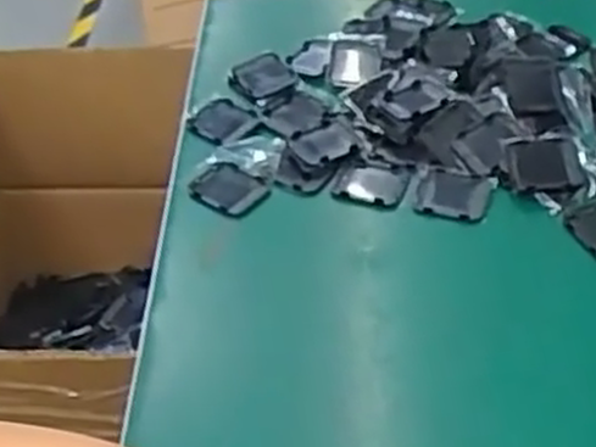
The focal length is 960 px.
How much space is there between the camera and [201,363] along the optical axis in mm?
445

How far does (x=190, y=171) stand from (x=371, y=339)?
0.161 m

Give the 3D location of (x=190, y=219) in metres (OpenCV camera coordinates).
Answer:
(-0.058, -0.002, 0.524)

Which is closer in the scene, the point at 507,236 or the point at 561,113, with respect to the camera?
the point at 507,236

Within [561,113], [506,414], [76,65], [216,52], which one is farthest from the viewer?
[76,65]

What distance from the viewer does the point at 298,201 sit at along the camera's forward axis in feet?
1.754

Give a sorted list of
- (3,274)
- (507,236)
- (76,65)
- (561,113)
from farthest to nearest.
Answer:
(3,274) → (76,65) → (561,113) → (507,236)

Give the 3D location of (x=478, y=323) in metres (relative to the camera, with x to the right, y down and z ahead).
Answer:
(0.085, 0.047, 0.449)

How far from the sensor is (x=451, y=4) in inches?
26.63

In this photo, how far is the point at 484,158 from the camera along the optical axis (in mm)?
531

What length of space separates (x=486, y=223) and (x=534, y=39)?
0.566 ft

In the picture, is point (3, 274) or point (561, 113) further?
point (3, 274)

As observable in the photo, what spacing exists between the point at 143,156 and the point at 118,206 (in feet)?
0.207

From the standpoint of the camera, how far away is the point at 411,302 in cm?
46.6

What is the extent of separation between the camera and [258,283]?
0.483 m

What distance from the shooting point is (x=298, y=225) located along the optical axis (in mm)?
515

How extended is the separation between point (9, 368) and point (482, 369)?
0.264 m

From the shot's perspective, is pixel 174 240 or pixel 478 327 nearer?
pixel 478 327

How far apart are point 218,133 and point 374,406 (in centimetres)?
23.0

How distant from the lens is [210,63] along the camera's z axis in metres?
0.633

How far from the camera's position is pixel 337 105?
584mm

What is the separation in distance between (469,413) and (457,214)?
13.0cm

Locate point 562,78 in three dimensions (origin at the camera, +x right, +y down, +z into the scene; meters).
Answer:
(0.159, -0.087, 0.571)
